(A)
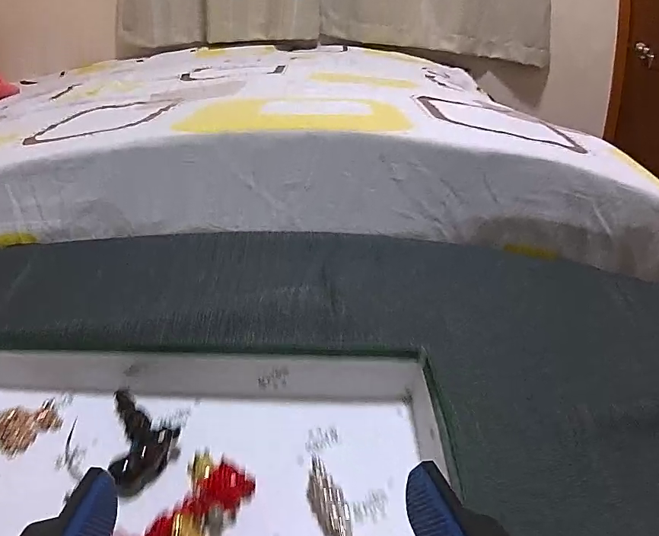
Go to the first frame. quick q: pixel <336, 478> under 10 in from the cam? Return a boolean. True
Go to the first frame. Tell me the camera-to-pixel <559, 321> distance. 13.1 in
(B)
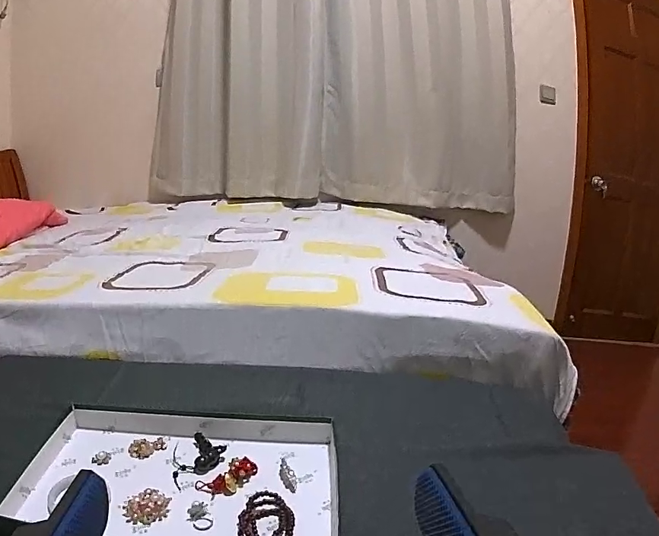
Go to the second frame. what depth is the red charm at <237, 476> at 17.2 in
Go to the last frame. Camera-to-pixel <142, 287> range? 34.7 in
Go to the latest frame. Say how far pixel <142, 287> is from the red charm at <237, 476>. 21.9 in
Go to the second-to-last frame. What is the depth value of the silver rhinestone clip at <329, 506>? 7.2 in
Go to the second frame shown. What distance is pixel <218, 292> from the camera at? 33.0 in
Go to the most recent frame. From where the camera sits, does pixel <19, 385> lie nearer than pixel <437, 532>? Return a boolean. False
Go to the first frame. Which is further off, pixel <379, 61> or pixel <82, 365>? Pixel <379, 61>
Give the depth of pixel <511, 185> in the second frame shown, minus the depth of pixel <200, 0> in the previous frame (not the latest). 20.8 in
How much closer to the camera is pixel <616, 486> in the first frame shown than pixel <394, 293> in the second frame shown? 26.4 in
